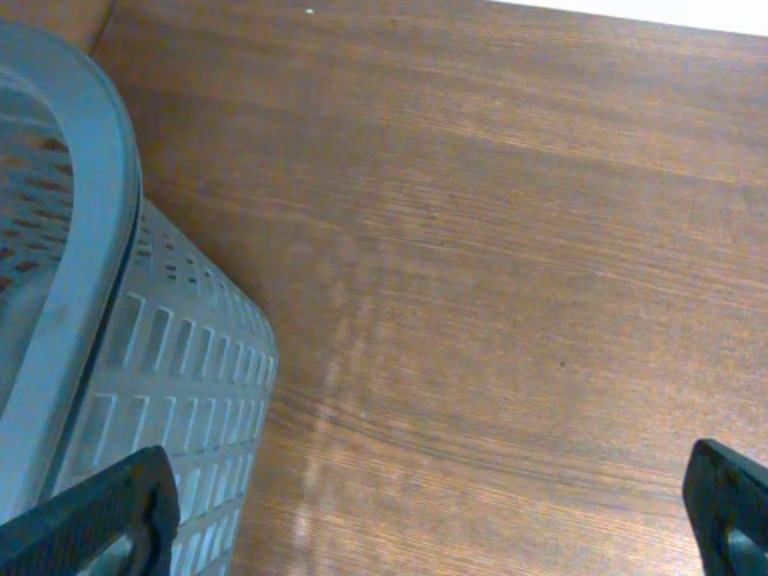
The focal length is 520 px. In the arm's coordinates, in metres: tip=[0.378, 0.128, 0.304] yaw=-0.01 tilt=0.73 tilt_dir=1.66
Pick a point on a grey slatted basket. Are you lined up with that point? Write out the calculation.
Grey slatted basket: pixel (100, 357)
Spot straight below the gripper: (466, 444)
Gap right in the image ≈ -0.104 m
Gap up in the image ≈ 0.027 m
Image right, in the arm's axes = (cos(yaw), sin(yaw)) = (cos(-0.01), sin(-0.01)) = (1.000, -0.010)
Image up, in the arm's axes = (-sin(yaw), cos(yaw)) = (0.010, 1.000)
Move = gap right · image right + gap up · image up = -0.104 · (1.000, -0.010) + 0.027 · (0.010, 1.000) = (-0.104, 0.028) m
Target = tip + move = (0.378, 0.128) + (-0.104, 0.028) = (0.274, 0.156) m
Length of the move = √((-0.104)² + 0.028²) = 0.108 m
Lined up (within 0.02 m)? 0.108 ≥ 0.02, so no
